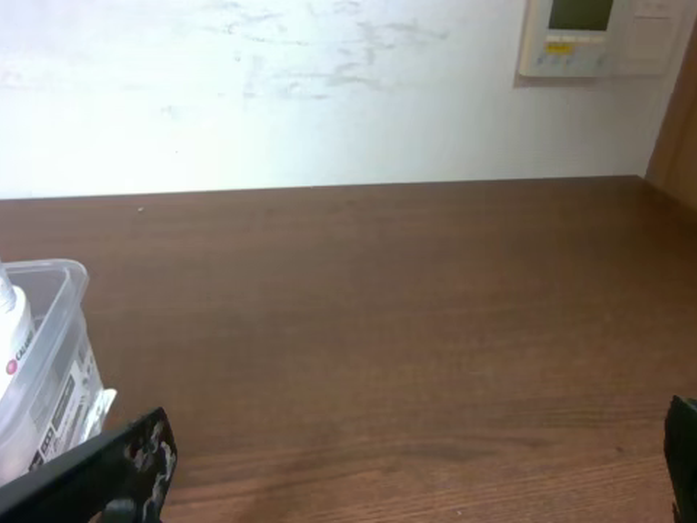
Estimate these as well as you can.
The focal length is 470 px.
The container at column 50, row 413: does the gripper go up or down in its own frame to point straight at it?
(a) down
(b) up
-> a
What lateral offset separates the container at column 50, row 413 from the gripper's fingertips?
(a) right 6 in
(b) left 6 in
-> b
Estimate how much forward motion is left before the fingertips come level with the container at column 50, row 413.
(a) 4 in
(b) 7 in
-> a
